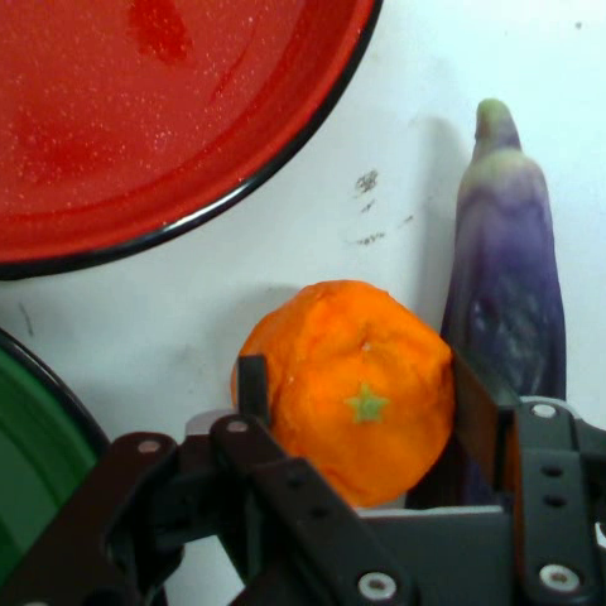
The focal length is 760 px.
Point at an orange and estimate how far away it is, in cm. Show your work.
Location: (357, 371)
Opposite edges: (268, 315), (439, 455)
Apparent size = √((439 − 268)² + (455 − 315)²) = 221 px
Physical size ≈ 5.8 cm
Depth = focal length × physical size / apparent size = 760 × 5.8 / 221 = 19.9 cm
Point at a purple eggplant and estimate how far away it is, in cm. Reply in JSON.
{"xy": [504, 314], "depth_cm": 22.4}
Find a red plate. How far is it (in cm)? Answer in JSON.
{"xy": [15, 139], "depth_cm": 24.3}
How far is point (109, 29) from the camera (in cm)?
25.5
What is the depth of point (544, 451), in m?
0.125
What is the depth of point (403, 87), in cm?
26.5
